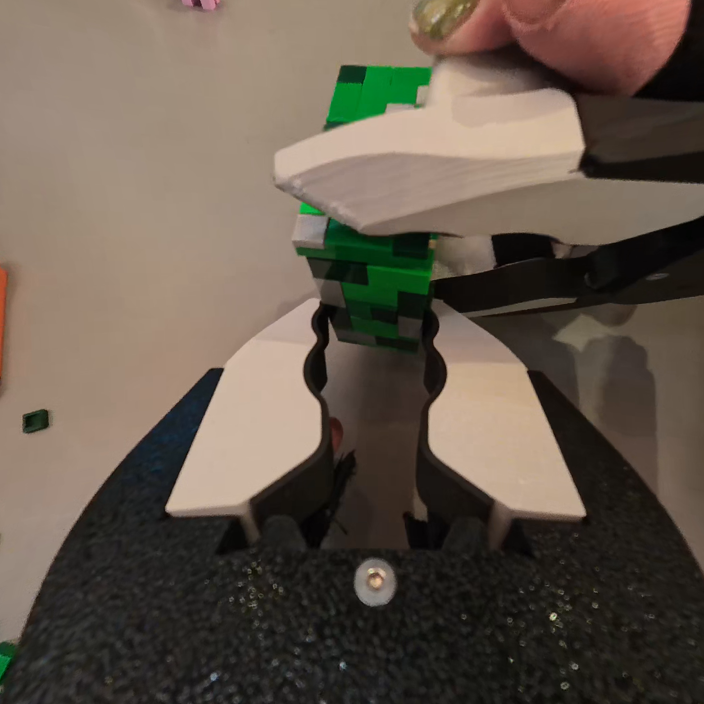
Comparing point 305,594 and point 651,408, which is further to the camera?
point 651,408

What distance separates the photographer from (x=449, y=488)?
0.229 feet

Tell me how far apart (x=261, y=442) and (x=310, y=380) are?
21 mm

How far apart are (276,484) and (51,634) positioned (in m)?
0.033

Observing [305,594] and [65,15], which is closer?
[305,594]

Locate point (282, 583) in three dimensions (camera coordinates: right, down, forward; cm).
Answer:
(-0.9, 3.1, 5.2)

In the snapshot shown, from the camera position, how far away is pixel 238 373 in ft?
0.308

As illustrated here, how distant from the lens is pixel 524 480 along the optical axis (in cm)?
6.7

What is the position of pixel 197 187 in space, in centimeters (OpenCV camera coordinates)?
(-8.9, -9.7, 21.1)

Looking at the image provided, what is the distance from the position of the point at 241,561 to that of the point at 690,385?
221 millimetres

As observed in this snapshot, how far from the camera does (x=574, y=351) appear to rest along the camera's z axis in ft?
0.588

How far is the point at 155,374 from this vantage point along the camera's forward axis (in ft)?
0.569

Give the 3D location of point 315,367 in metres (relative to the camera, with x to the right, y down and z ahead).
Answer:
(-0.010, 0.004, 0.100)

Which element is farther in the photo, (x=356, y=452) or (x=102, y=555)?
(x=356, y=452)

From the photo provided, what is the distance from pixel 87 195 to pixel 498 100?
0.232 meters

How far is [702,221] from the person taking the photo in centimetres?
8.2

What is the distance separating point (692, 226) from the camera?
0.085 m

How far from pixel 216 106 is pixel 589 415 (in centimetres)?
28.6

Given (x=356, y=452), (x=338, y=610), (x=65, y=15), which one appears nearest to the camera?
(x=338, y=610)

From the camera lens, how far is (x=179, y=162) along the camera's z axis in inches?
8.52

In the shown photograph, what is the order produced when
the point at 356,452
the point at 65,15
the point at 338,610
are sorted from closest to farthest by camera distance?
the point at 338,610 → the point at 356,452 → the point at 65,15

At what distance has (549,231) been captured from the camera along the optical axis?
7.8cm

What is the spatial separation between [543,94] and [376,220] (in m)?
0.035
